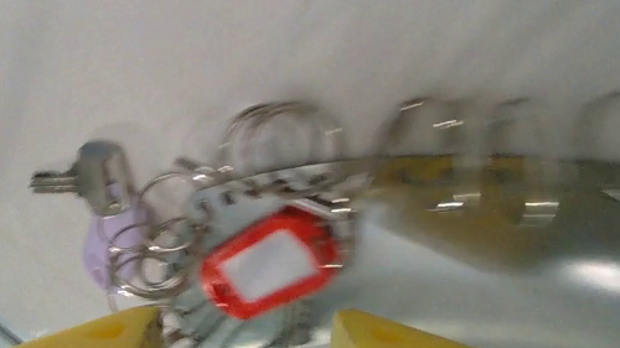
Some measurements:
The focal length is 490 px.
- Considering only horizontal position, should the key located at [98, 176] be moved right or left to be centred in the frame?
- right
- Which way along the image's horizontal axis does the red tag need to go to meet the key? Reply with left or right.
- left
- Measured from the key, is the red tag up or down in the camera frame?
- down
- Is advancing the gripper 10 centimeters enough to take its fingertips past the key?
- yes
